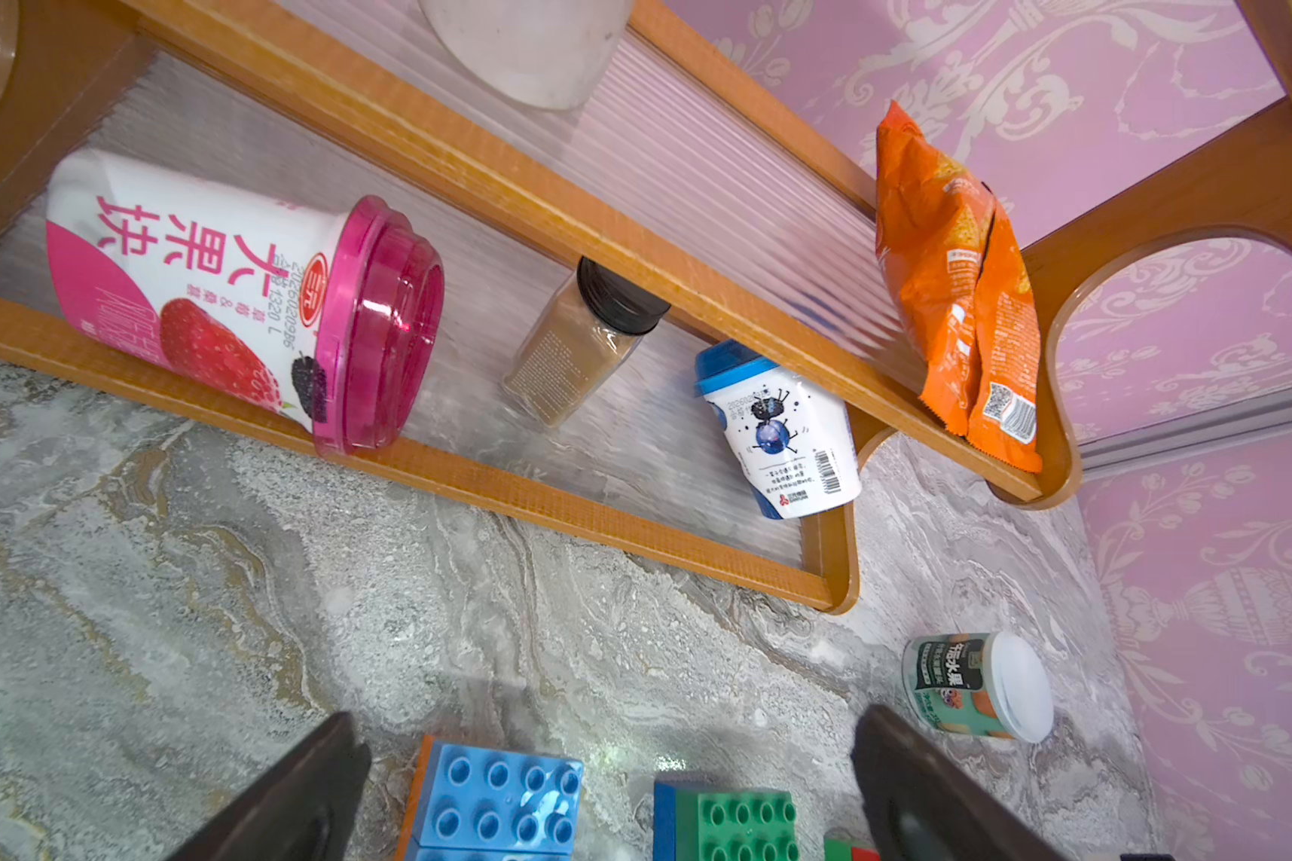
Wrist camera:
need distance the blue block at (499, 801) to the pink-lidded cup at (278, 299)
195 millimetres
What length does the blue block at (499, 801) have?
65 millimetres
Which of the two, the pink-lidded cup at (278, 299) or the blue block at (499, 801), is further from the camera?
the blue block
